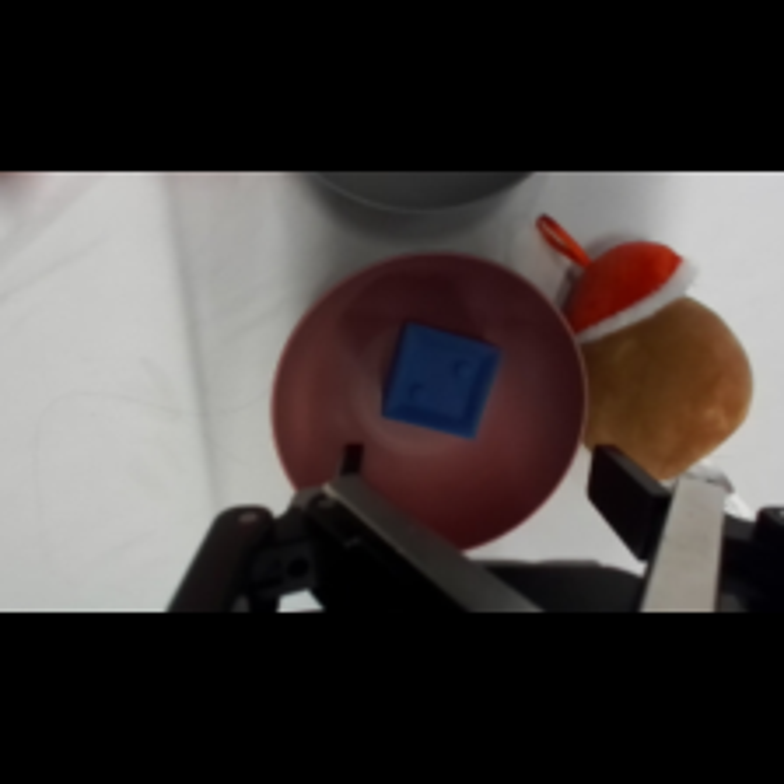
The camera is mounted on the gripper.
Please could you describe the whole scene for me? A reddish-pink bowl holding a blue, square-looking object sits on a white surface, with the open jaws of a black and silver gripper in the foreground. To the right is a brown plush toy with a red and white hat, and part of a dark grey round object shows at the top.
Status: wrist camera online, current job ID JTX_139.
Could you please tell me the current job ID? The current job ID is JTX_139.
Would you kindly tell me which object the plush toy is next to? The plush toy is next to the round, reddish-pink bowl.
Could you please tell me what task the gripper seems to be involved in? The gripper seems to be placing an object into a bowl or picking one up from it.
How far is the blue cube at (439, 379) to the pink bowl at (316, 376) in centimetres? Roughly 7.3 cm
